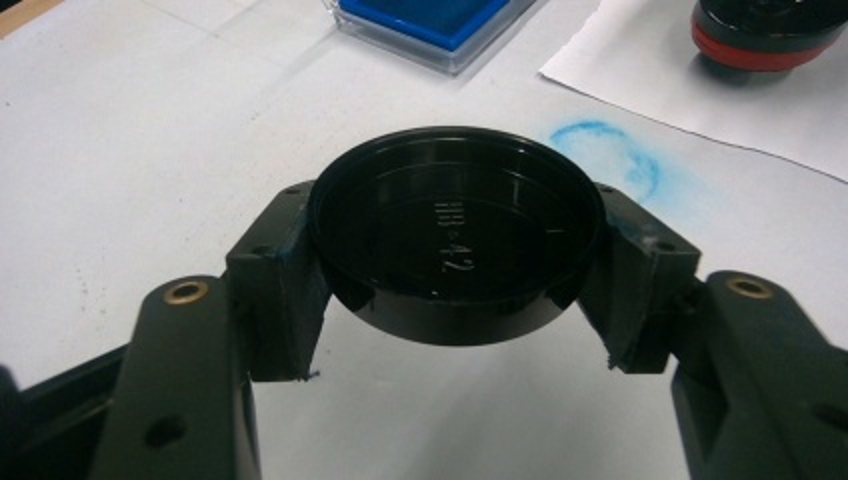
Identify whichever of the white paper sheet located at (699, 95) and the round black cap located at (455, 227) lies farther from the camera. white paper sheet
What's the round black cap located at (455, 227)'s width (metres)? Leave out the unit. 0.059
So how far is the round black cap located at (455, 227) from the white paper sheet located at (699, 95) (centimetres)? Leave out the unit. 15.3
